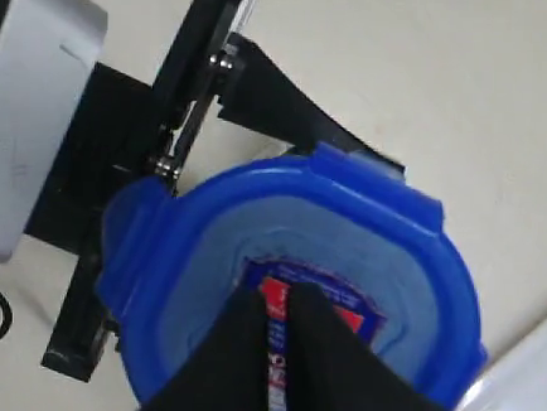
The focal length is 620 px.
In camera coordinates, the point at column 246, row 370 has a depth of 0.085 m.
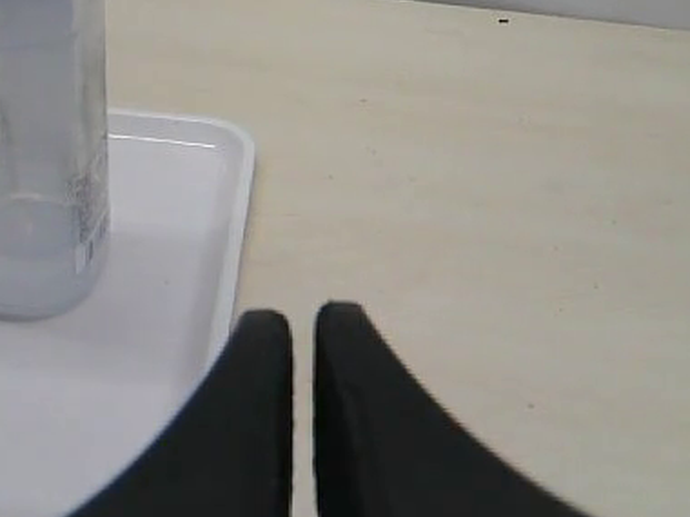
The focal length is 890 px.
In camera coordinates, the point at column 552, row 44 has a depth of 0.650 m.
